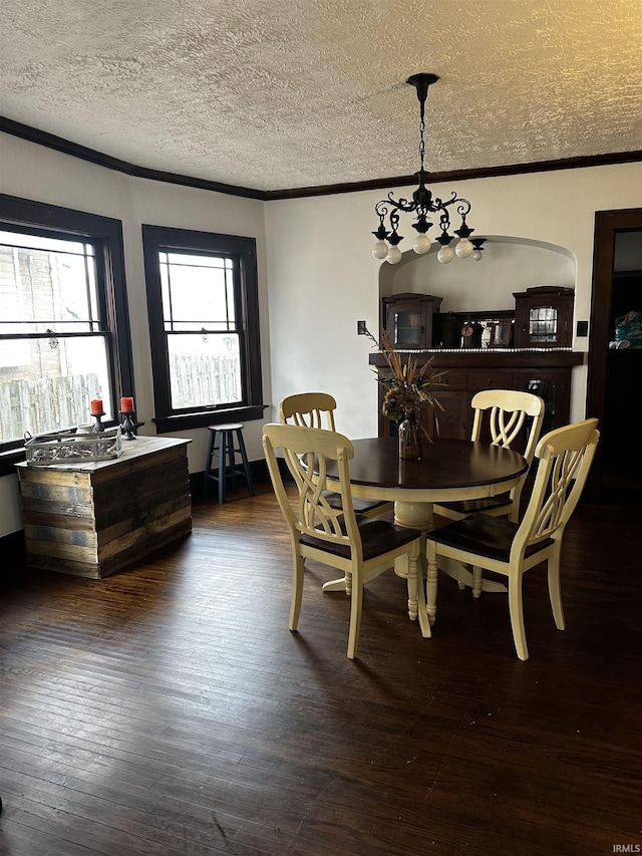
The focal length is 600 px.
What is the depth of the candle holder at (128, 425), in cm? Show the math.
Endpoints: (126, 412), (130, 440)
True size: about 20.0 cm
Size in pixels = sqrt((130 - 126)^2 + (440 - 412)^2) = 28 px
Distance = focal length * true size / size in pixels = 600 * 20.0 / 28 = 428.6 cm
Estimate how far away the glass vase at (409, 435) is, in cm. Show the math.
Endpoints: (409, 415), (411, 460)
True size: about 23.7 cm
Size in pixels = sqrt((411 - 409)^2 + (460 - 415)^2) = 45 px
Distance = focal length * true size / size in pixels = 600 * 23.7 / 45 = 316.0 cm
